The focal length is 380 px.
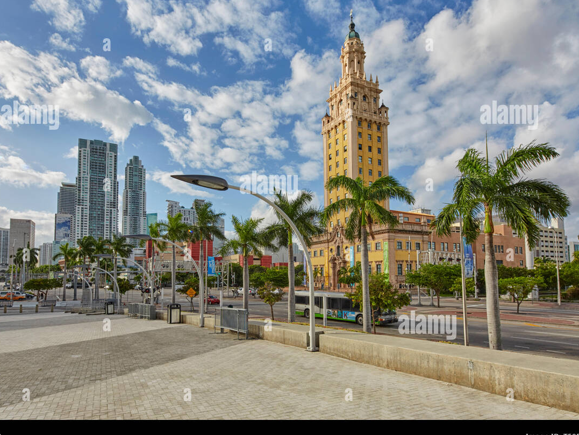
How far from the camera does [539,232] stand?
13.4m

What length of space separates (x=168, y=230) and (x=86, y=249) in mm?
37131

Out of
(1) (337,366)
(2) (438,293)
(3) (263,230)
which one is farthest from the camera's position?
(2) (438,293)

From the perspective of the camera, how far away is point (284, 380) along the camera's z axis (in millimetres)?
9616

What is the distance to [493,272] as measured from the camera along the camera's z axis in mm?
13658

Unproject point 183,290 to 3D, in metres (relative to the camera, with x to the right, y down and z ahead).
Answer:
(-12.07, 8.34, 42.23)

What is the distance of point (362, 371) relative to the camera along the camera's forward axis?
10.6 m

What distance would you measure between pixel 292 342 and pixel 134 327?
43.1ft

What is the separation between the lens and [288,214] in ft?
82.7

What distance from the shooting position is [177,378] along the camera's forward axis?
9.84 metres

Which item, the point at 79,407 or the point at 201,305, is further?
the point at 201,305

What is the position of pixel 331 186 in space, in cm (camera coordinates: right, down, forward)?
(226, -169, 2074)

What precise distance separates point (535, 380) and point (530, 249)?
7735 millimetres

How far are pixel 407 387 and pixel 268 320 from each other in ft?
43.6

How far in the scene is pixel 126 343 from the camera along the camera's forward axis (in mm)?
16731

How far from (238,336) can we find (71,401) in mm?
10181

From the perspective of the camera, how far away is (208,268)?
135 ft

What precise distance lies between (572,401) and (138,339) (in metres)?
16.4

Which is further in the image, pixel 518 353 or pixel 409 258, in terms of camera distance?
pixel 409 258

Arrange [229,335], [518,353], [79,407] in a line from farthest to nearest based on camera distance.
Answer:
1. [229,335]
2. [518,353]
3. [79,407]

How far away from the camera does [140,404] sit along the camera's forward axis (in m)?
7.64

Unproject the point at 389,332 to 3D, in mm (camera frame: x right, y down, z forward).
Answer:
(6620, 7666, 25685)
